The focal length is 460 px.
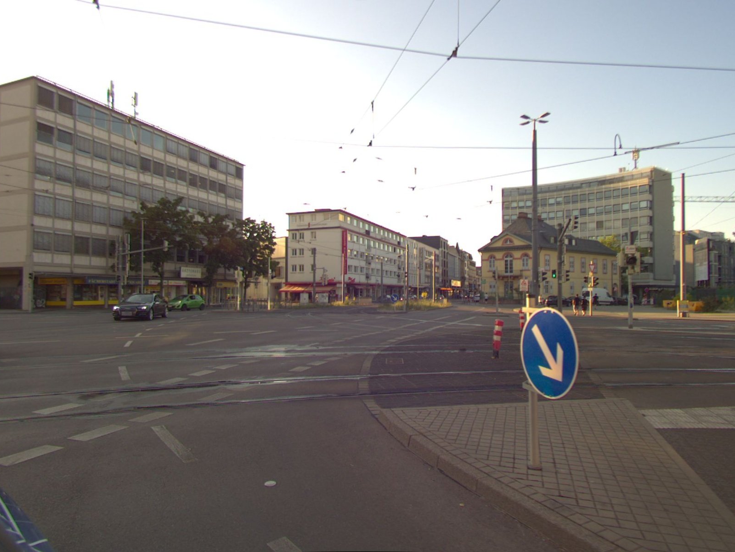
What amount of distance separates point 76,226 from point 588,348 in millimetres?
45554

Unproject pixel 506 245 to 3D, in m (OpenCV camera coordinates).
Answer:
(23.08, -4.91, 76.16)

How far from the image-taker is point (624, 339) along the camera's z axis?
1435 centimetres

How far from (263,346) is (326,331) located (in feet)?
17.1

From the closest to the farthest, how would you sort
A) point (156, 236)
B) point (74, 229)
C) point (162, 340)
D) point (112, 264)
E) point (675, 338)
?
point (162, 340) < point (675, 338) < point (74, 229) < point (112, 264) < point (156, 236)

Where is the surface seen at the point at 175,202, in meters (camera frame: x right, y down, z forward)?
(-19.64, -7.31, 46.83)

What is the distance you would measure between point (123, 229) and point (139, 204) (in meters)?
3.55

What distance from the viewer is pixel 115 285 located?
44678 mm

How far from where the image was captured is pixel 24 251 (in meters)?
39.1

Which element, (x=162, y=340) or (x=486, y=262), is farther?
(x=486, y=262)

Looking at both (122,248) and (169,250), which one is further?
(169,250)

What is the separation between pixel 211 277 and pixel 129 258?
887 centimetres

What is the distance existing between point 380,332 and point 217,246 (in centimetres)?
4893

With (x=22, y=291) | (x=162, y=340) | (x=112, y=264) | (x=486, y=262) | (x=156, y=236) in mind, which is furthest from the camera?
(x=486, y=262)

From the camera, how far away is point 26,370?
8.22 meters

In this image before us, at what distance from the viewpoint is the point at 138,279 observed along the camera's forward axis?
1844 inches

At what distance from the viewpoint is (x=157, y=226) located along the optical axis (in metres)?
44.4

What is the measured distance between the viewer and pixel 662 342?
13615 millimetres

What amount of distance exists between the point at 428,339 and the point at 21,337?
43.3ft

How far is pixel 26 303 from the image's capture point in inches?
1520

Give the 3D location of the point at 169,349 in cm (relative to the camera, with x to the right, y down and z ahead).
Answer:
(-500, 180, 1154)

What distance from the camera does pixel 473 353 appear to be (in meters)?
10.6

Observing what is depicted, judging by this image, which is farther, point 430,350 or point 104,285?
point 104,285
